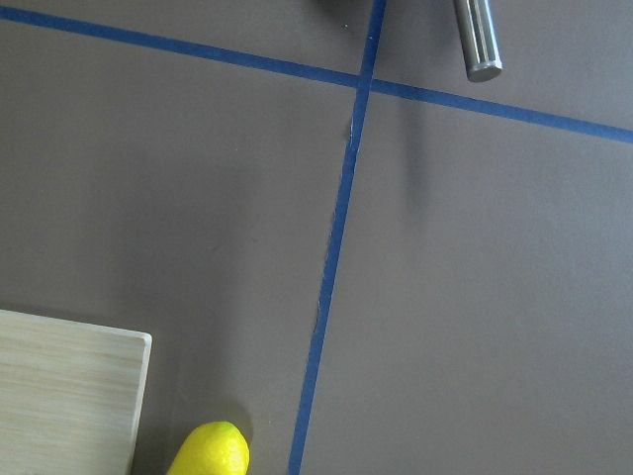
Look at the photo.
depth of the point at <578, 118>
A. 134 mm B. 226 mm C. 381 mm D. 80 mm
C. 381 mm
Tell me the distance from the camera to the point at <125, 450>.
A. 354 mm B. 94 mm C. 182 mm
A. 354 mm
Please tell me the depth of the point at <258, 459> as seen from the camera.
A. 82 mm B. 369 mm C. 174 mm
B. 369 mm
